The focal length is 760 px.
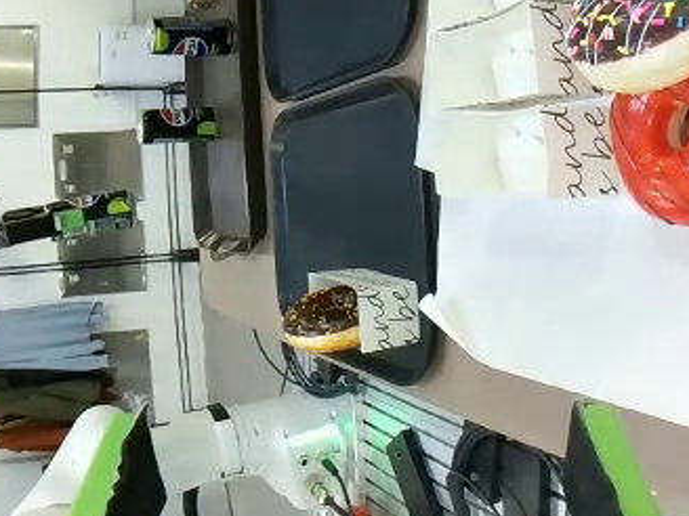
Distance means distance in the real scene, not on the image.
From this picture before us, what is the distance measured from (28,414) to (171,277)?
4.217 ft

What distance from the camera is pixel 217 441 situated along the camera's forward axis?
1.15 metres

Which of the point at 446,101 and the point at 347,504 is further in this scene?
the point at 347,504

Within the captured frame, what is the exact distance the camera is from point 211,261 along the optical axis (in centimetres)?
119.0

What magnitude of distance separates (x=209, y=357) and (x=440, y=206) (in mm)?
4482

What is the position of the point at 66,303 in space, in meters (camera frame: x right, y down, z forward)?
(-1.740, 0.297, 4.548)

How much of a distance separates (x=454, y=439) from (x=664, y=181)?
60.1cm

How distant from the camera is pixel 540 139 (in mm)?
411

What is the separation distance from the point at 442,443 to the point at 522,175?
1.728 ft

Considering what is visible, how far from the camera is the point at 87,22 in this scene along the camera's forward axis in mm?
4518

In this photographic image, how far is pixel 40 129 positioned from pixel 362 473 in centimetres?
402.2

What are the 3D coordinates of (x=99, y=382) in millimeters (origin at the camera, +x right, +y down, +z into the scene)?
(-1554, 809, 4642)

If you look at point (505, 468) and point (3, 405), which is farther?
point (3, 405)

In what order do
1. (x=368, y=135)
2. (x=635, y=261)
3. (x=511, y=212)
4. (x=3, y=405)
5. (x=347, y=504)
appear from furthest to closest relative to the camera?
(x=3, y=405), (x=347, y=504), (x=368, y=135), (x=511, y=212), (x=635, y=261)

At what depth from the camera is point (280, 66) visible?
865 millimetres

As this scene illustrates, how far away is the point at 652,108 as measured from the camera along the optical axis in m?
0.34

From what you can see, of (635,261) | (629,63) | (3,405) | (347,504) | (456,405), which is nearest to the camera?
(629,63)

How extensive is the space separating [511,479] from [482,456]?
0.05 meters

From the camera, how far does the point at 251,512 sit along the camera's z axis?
179.32 inches

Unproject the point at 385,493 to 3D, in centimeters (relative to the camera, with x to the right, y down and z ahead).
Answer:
(5.8, 33.6, 104.4)

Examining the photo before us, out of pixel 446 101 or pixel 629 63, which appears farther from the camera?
pixel 446 101

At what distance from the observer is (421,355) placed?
634mm

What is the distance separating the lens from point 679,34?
0.28 metres
